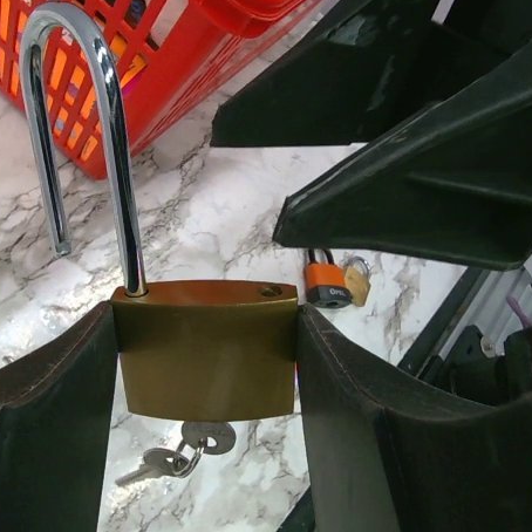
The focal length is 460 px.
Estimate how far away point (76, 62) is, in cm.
28.6
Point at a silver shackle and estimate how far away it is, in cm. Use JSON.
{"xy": [53, 15], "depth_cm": 12.5}
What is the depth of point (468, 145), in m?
0.12
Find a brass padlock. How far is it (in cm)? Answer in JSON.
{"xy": [206, 345], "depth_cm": 13.8}
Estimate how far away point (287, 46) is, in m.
0.62
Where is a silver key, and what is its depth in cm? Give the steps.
Location: (215, 437)
Endpoints: (183, 438), (234, 438)
Size in the image = 234 − 183 = 51 px
Real size ≈ 1.9 cm
Distance from the camera = focal length × real size ÷ size in the image = 460 × 1.9 ÷ 51 = 17.1 cm
